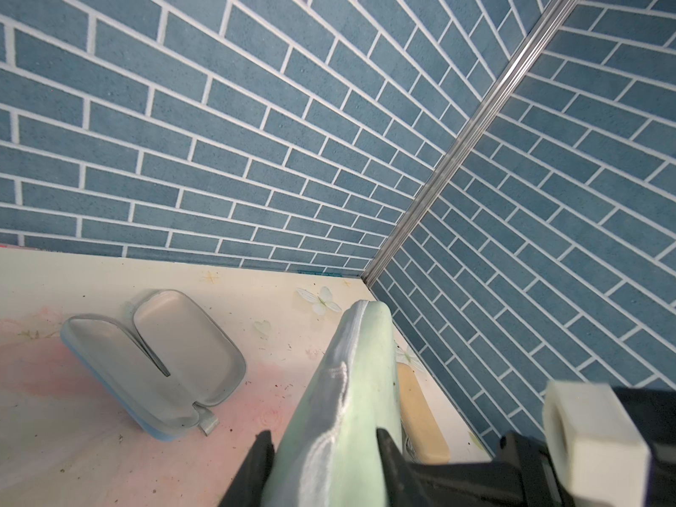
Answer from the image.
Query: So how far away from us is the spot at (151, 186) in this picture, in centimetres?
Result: Its depth is about 42.7 centimetres.
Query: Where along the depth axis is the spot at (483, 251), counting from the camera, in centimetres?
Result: Estimated at 67.8 centimetres.
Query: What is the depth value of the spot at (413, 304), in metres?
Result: Depth: 0.782 metres.
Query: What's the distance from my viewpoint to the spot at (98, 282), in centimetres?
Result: I'd say 39.0 centimetres.
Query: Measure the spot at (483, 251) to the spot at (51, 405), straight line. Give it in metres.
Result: Roughly 0.763 metres in a straight line.
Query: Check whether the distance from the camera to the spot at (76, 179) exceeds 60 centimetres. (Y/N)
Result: N.
